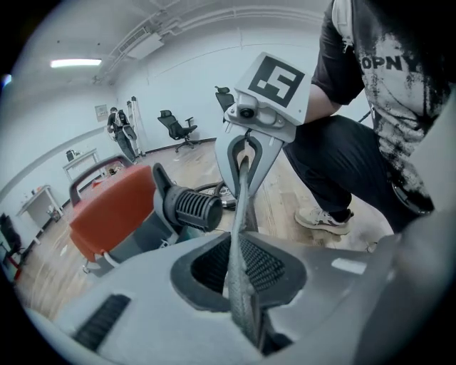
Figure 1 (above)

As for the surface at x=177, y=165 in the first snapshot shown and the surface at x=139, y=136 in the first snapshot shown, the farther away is the surface at x=139, y=136 in the first snapshot shown.
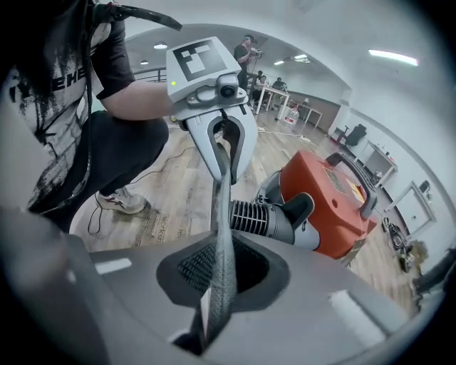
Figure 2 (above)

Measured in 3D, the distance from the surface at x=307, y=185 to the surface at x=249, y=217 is 0.10 m.
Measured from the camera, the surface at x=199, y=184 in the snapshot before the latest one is 0.98 m away.
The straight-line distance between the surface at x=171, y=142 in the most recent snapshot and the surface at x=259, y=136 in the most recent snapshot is 1.21 m.
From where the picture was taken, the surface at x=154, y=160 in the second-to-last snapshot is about 2.21 m away.
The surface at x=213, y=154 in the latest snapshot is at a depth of 0.14 m.
